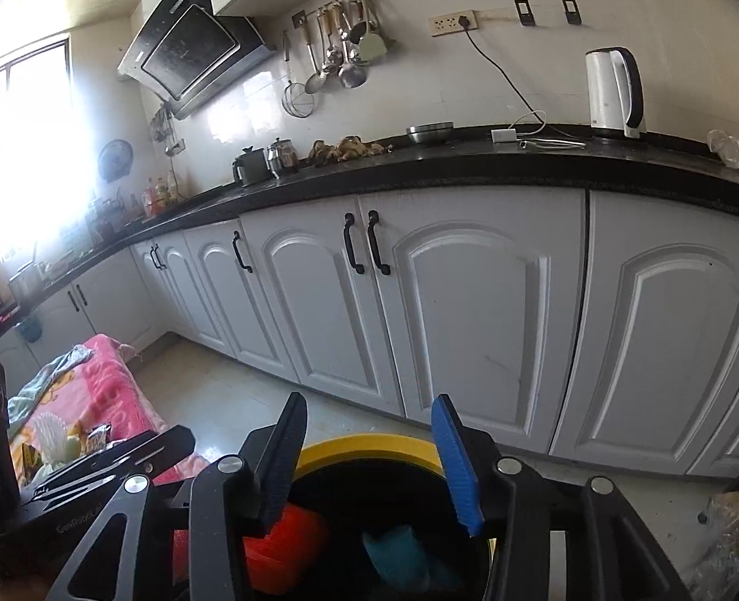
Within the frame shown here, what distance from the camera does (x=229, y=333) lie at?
1195mm

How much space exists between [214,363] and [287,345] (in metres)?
0.742

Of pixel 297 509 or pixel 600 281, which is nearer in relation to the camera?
pixel 297 509

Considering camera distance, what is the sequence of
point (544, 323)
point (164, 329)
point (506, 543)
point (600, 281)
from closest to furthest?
1. point (506, 543)
2. point (600, 281)
3. point (544, 323)
4. point (164, 329)

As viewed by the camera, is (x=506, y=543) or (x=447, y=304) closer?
(x=506, y=543)

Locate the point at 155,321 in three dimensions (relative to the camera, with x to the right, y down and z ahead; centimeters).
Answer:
(-128.7, 10.5, 166.2)

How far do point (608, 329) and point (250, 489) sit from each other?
1.801ft

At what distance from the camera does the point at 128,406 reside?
36.4 cm

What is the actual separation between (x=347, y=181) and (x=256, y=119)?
1.103 metres

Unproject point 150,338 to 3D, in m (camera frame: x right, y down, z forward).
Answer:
(-1.317, 0.206, 1.635)

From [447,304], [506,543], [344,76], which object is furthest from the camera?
[344,76]

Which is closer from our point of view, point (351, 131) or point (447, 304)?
point (447, 304)

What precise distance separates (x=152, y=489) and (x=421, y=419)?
2.681 feet

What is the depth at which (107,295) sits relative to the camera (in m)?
1.390

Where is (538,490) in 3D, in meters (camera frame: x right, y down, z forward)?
(0.043, 0.047, 0.065)

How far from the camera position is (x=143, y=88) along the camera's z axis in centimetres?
164.6

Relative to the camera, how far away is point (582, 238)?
39.5cm

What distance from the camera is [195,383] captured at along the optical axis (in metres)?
1.369

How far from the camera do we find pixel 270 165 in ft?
3.472

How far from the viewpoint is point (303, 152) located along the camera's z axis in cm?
126.5

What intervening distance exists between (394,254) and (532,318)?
0.273 metres

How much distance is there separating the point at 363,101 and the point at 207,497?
1.223 metres

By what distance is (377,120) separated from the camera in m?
1.032
